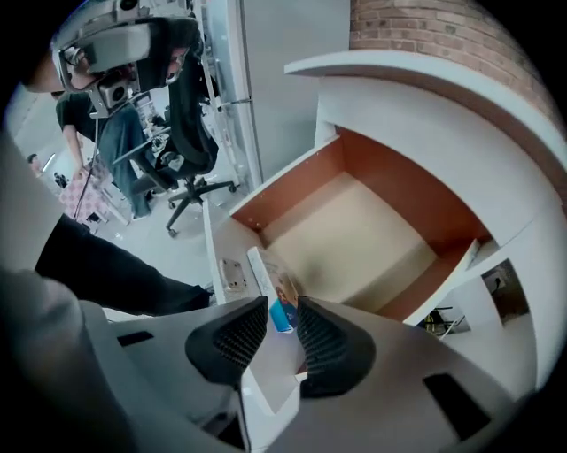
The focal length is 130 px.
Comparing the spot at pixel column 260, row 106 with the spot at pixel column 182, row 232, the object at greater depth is the spot at pixel column 182, row 232.
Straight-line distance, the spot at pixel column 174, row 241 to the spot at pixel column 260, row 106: 140.5 cm.
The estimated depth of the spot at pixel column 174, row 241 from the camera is 114.7 cm.
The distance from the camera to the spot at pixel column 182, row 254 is 107.5 cm.
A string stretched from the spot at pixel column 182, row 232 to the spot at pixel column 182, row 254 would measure 25.2 cm.
